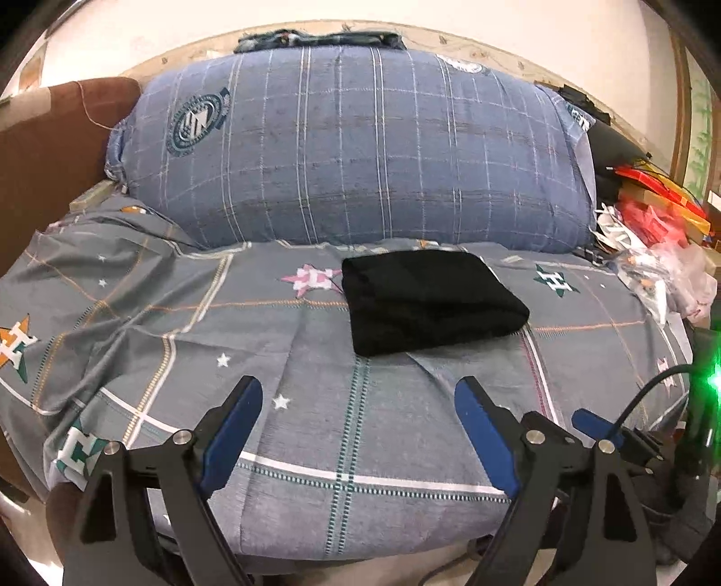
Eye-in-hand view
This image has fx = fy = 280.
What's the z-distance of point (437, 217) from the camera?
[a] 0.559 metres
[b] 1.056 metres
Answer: [a]
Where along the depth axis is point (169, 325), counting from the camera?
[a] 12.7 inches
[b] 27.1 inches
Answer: [a]
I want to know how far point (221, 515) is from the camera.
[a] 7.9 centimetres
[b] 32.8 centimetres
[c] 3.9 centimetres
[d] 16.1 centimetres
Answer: [d]
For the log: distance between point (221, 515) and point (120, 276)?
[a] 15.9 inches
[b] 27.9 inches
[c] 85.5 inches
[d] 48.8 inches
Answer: [a]
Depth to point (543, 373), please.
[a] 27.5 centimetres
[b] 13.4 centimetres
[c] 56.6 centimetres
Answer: [a]
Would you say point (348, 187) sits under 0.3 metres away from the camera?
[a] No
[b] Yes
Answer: [a]
